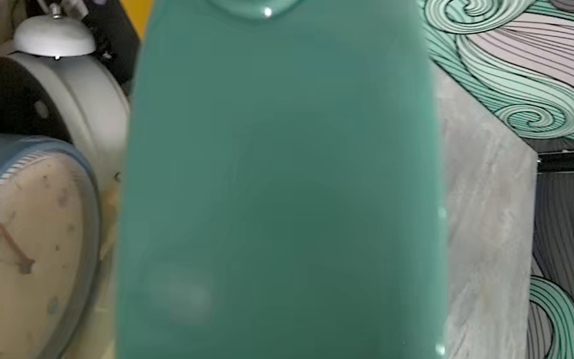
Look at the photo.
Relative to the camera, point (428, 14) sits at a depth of 0.66 m.
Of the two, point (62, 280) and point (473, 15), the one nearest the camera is point (62, 280).
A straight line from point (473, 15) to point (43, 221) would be 0.63 m long.
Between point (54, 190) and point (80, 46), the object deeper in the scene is point (80, 46).
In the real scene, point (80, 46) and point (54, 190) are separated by 0.10 m, point to point.
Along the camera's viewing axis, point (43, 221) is 0.23 m out.
